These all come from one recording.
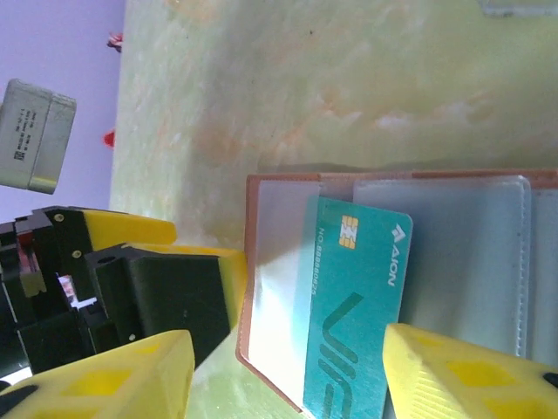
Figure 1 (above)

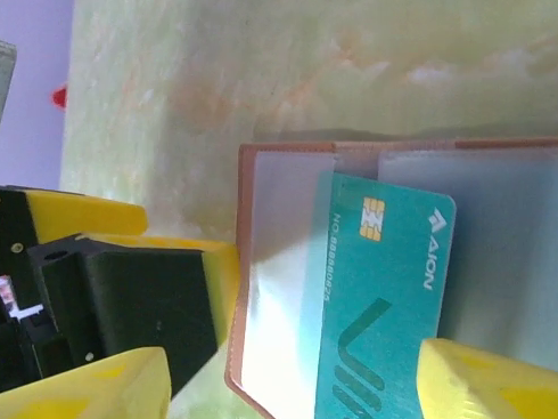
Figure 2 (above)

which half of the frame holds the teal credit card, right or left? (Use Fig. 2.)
Right
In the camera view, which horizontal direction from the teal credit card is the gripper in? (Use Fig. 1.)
Left
